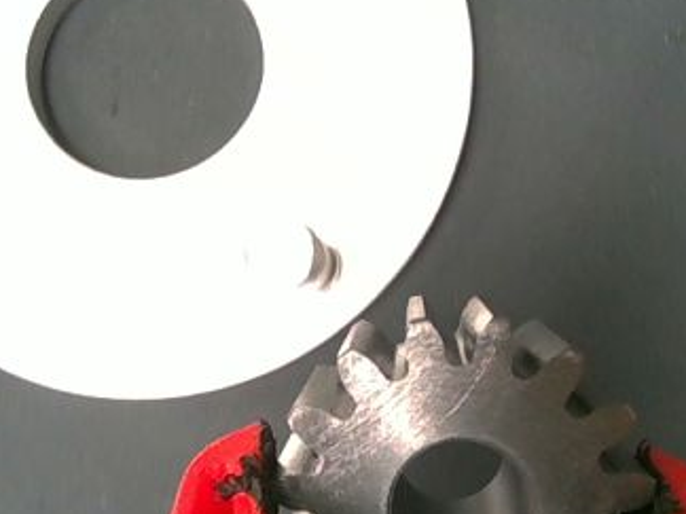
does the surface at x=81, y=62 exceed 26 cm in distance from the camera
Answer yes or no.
no
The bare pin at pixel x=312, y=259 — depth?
I'd say 15.4 cm.
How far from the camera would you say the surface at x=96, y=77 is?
Depth: 17.6 cm.
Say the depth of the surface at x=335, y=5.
Somewhere near 16.9 cm.
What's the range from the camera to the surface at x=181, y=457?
Looks like 16.9 cm.
